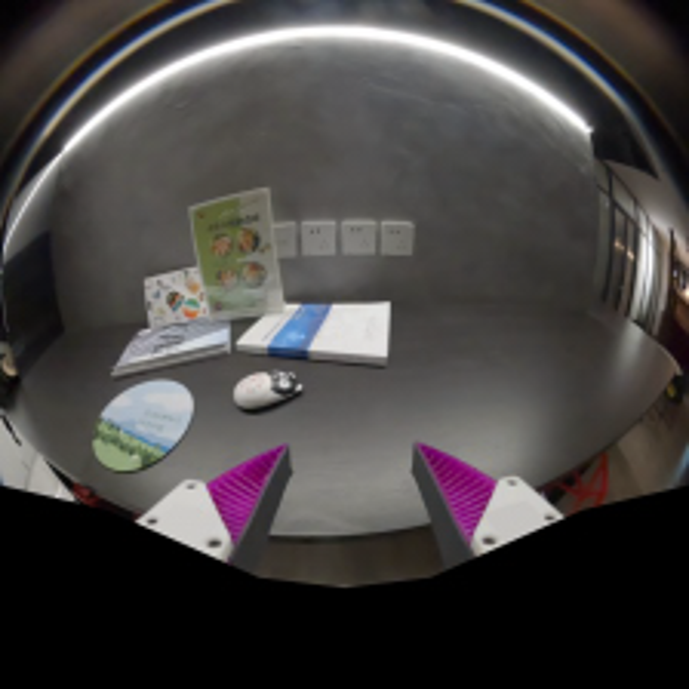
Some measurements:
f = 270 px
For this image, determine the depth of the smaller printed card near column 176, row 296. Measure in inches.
25.6 in

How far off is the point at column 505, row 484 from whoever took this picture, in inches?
3.5 in

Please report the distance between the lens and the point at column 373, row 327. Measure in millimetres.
568 mm

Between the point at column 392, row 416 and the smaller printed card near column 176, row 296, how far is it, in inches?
26.0 in

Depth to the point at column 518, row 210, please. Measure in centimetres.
63.1 cm

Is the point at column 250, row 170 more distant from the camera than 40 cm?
Yes

